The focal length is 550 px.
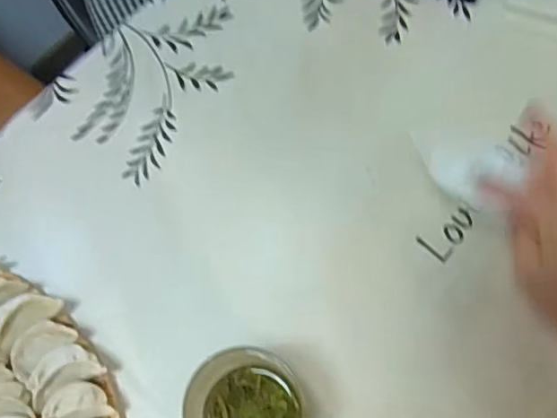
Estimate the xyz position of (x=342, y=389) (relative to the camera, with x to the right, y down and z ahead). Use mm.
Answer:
(47, 134, 410)

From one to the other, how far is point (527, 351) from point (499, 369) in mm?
25

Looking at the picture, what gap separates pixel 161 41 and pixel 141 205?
177mm

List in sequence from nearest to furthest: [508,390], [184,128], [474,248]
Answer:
[508,390] → [474,248] → [184,128]

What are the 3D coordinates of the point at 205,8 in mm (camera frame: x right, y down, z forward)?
(-74, -204, 560)

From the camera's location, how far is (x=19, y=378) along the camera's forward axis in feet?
1.286

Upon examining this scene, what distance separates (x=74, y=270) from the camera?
455 millimetres

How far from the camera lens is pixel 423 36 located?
1.765ft

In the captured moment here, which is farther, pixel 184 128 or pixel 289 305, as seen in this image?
pixel 184 128

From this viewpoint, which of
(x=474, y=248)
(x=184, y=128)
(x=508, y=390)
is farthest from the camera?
(x=184, y=128)

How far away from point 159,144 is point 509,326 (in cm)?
32.6

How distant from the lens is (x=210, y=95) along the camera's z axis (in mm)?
516

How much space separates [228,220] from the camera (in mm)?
469

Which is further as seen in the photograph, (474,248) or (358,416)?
(474,248)

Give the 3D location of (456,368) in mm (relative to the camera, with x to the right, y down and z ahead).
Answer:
(131, 118, 411)

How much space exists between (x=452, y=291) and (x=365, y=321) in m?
0.072

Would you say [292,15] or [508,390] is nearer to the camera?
[508,390]

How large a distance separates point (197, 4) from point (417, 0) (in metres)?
0.223

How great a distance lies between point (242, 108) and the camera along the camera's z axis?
50.9cm

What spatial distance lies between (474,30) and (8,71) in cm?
90.6

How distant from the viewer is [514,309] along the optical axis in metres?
0.418

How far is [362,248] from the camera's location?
0.455 meters

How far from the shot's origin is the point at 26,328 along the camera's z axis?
40.7cm
